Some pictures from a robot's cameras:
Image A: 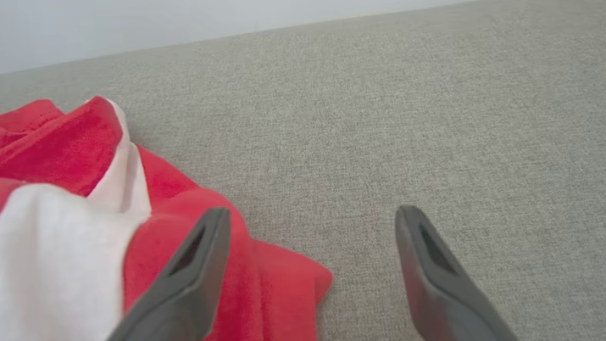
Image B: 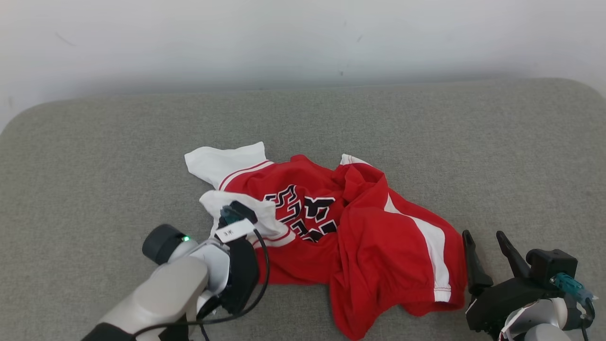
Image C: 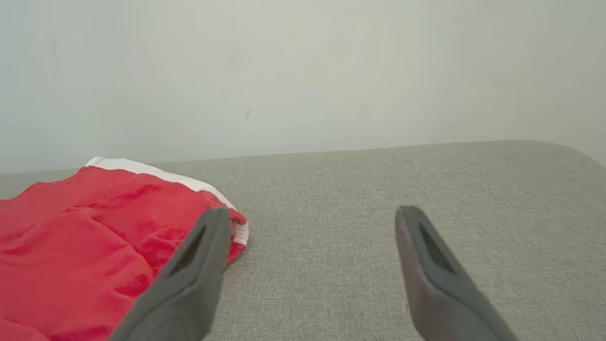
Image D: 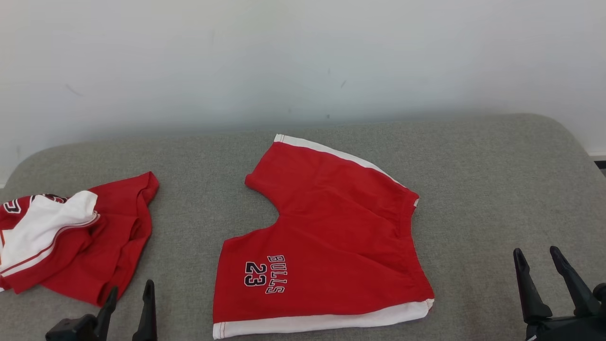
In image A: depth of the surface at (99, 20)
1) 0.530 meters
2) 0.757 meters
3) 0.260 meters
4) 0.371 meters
1)

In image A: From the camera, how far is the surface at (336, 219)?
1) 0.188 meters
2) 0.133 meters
1)

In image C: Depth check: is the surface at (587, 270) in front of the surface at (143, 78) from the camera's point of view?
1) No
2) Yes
2)

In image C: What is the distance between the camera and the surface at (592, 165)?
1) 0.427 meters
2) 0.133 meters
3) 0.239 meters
1)

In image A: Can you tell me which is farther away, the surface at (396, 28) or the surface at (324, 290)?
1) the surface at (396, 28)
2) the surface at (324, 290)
1)

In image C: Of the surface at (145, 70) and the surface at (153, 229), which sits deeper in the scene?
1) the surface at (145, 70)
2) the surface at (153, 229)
1)

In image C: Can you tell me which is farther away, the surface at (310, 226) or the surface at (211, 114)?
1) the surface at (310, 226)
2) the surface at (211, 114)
2)

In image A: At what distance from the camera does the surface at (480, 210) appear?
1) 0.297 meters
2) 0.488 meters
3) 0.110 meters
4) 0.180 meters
4)

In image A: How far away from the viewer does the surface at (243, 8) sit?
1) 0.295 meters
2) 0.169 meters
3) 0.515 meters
3)

